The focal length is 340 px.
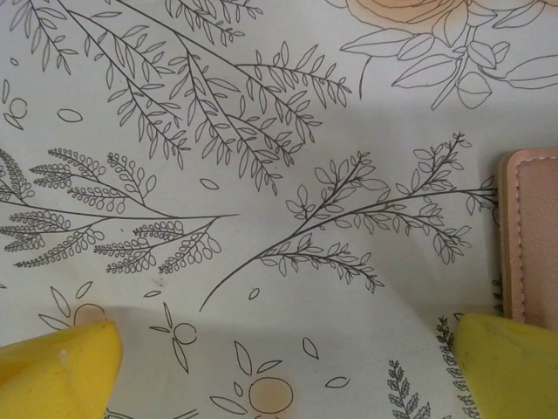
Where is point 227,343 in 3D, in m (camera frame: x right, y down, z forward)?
(-0.016, 0.039, 0.098)

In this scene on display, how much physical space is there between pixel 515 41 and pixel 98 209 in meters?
0.127

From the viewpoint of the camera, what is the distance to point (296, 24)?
3.75 inches

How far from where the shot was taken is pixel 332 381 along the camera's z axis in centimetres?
9.6

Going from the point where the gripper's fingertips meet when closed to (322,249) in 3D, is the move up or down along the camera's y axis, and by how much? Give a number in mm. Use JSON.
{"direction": "up", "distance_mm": 23}

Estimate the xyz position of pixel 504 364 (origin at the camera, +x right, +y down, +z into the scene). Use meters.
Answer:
(0.049, 0.034, 0.075)

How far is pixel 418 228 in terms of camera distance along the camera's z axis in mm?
94

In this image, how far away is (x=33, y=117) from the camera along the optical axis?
0.334ft

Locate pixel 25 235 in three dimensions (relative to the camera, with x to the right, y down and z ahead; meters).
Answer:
(-0.078, 0.008, 0.103)

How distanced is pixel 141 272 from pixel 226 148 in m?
0.044

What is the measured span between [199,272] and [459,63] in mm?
93

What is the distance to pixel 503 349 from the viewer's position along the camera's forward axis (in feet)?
0.246

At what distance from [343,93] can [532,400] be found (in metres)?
0.082

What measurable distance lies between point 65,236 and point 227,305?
0.053 metres

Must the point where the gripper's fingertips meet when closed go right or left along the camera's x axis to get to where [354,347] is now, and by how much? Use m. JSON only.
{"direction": "right", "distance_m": 0.019}

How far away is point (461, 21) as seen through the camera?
0.092 meters

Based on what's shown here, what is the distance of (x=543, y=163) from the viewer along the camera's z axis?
0.286 ft

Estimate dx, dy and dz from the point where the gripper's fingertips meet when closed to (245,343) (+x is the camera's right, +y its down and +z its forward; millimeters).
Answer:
(-12, 4, 4)

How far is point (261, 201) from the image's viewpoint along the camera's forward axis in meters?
0.097

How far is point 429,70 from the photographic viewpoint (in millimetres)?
93

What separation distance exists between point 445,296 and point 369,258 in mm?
23

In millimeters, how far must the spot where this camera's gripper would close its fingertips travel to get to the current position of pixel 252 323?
11
